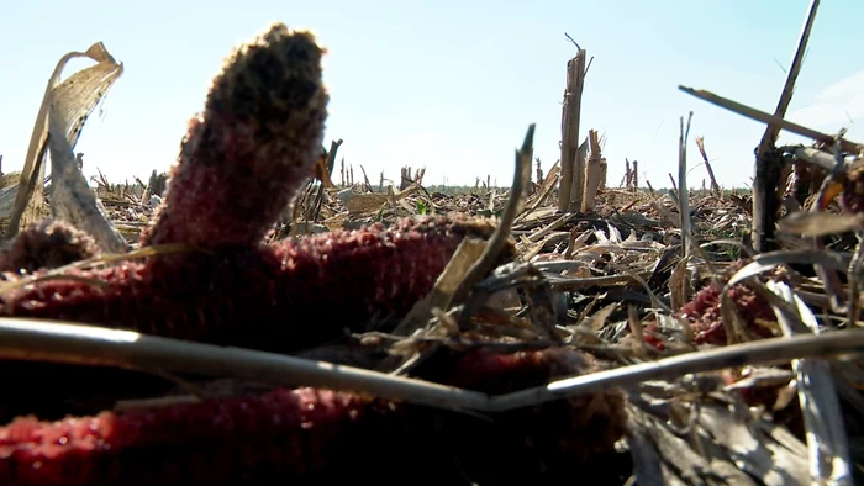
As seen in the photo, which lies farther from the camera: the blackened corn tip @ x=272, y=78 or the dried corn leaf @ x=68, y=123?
The dried corn leaf.
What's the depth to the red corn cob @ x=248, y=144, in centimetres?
About 25.5 centimetres.
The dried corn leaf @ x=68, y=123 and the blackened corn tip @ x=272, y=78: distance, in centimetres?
About 17.6 centimetres.
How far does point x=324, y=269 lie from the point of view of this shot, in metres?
About 0.283 metres.
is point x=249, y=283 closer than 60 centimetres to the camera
Yes.
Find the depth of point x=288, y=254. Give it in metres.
About 0.284 metres.
